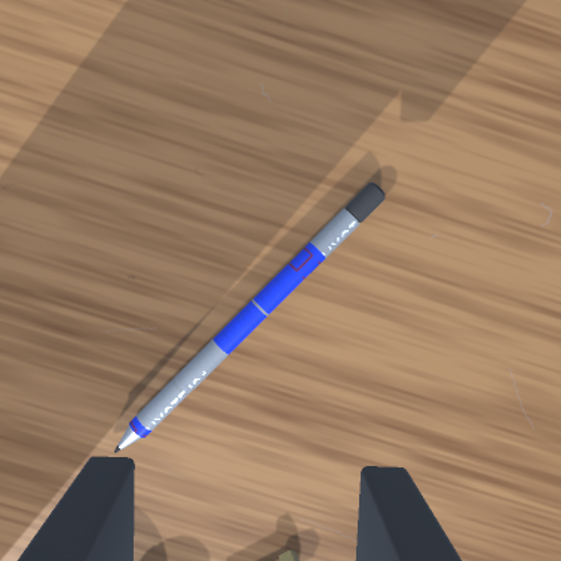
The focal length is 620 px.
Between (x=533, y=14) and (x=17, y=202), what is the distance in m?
0.179

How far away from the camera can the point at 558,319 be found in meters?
0.217

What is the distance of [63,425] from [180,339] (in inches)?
2.02

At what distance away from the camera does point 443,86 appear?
8.17 inches

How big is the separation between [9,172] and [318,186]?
0.102 m

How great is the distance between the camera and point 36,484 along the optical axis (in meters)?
0.213

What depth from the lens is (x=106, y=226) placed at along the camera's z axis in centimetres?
20.6

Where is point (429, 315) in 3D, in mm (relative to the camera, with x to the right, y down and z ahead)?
(51, 12, 215)

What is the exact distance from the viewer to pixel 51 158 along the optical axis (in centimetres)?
20.3

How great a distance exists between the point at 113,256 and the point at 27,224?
3.0 cm

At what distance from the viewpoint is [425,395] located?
0.217 m

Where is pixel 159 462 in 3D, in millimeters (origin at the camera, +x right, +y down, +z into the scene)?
(-43, 64, 215)

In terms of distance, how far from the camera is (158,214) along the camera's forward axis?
0.206 metres

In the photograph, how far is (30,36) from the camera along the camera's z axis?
0.199m

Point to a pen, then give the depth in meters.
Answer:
[253,313], 0.204 meters
